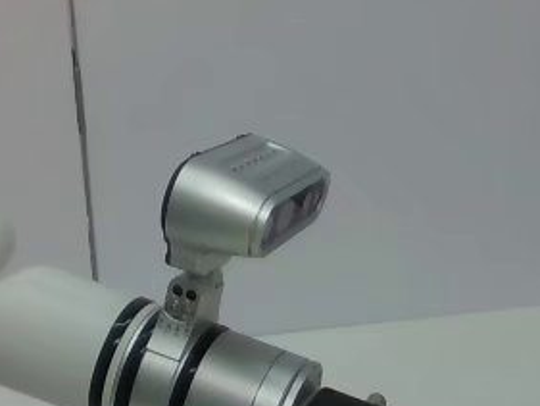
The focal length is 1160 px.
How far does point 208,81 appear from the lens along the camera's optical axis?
847 millimetres

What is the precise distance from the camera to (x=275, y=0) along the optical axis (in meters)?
0.85

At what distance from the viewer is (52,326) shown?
0.48 metres

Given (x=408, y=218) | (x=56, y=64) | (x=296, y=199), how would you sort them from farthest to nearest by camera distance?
1. (x=408, y=218)
2. (x=56, y=64)
3. (x=296, y=199)

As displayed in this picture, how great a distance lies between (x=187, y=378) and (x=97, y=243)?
1.297ft

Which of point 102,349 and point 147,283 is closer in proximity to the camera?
point 102,349

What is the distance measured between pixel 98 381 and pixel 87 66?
391mm

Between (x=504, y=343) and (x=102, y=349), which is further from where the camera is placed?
(x=504, y=343)

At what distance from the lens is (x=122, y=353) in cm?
47.7

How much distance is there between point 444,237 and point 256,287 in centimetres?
15.7

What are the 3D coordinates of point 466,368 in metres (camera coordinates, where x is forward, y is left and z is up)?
(0.795, -0.136, -0.114)

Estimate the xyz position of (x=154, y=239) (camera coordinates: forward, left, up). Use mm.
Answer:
(861, 84, -27)

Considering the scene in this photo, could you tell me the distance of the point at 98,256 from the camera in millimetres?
854

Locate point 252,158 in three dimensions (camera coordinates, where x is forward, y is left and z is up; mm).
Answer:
(472, 7, 18)

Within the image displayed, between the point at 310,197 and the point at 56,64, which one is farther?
the point at 56,64

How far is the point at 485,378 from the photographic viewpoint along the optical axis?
77.0 centimetres

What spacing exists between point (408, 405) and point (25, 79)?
13.46 inches

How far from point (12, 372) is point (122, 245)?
0.37 metres

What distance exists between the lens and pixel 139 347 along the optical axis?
0.48m

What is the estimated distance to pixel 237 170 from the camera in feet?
1.50

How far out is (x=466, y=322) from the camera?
908 mm

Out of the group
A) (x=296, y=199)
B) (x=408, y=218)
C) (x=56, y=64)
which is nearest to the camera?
(x=296, y=199)

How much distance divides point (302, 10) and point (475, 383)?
296 mm
